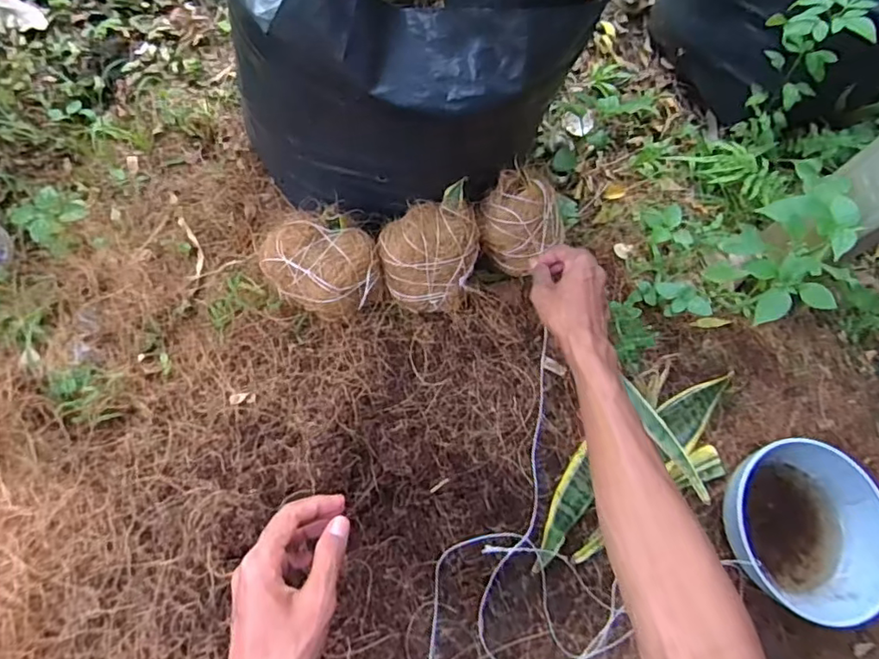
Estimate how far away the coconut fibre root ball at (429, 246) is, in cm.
59.3
